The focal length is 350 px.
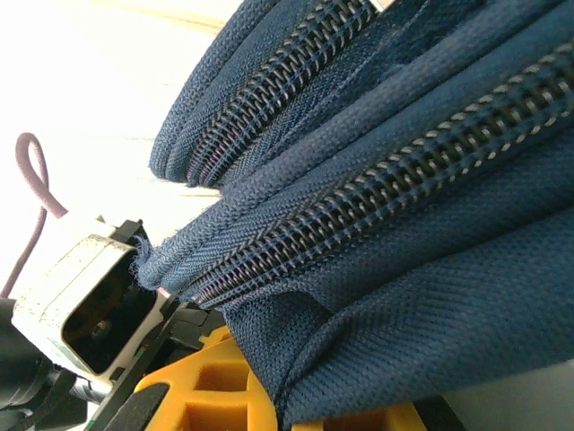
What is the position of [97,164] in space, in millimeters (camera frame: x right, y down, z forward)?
(-339, -88, 635)

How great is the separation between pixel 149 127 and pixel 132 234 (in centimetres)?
57.0

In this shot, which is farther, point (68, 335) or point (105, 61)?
point (105, 61)

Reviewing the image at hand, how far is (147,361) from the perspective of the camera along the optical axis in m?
0.17

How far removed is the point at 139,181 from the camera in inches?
26.51

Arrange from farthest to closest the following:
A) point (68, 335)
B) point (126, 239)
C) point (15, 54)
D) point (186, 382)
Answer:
point (15, 54), point (126, 239), point (68, 335), point (186, 382)

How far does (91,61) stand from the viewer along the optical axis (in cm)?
59.6

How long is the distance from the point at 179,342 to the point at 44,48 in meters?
0.61

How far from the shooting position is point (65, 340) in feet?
0.40

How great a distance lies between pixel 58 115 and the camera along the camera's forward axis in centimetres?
59.2

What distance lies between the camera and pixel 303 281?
0.198 ft

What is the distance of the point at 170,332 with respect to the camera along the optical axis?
0.578 ft

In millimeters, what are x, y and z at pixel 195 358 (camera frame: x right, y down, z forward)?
(-18, 30, 72)

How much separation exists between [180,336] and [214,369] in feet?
0.36

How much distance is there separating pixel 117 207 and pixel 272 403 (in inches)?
27.02

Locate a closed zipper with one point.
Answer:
[360, 207]

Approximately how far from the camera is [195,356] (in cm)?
7.3

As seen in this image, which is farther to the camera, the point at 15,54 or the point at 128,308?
the point at 15,54
